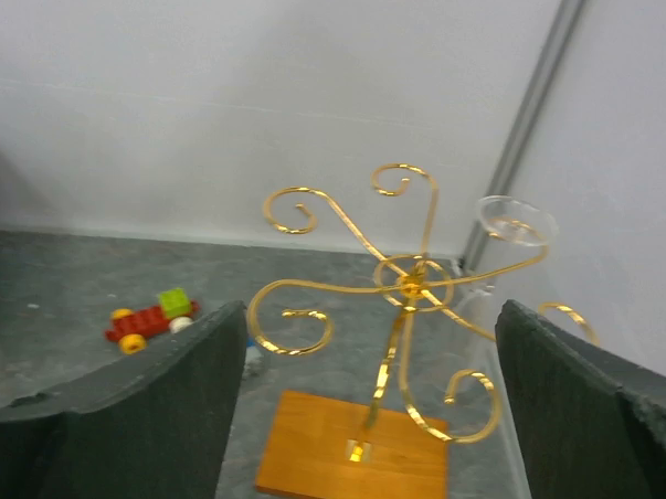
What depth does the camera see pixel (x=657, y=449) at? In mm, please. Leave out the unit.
61
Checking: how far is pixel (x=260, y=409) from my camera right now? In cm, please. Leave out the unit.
60.4
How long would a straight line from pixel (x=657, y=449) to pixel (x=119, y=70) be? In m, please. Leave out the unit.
0.730
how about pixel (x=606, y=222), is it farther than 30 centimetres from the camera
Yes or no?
yes
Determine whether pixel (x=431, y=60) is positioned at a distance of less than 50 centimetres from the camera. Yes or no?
no
